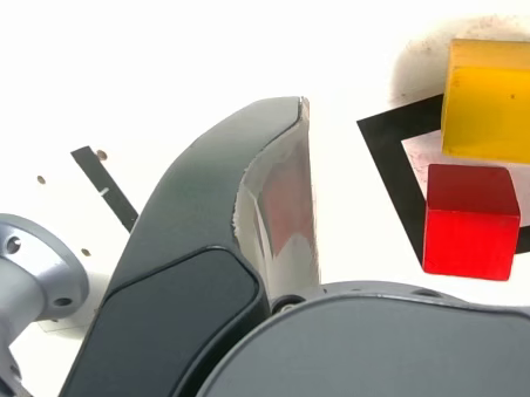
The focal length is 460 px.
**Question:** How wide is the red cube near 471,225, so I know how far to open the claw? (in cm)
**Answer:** ~4.0 cm.

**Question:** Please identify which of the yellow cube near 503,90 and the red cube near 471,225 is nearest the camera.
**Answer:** The yellow cube.

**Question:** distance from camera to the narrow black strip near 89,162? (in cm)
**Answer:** ~30.4 cm.

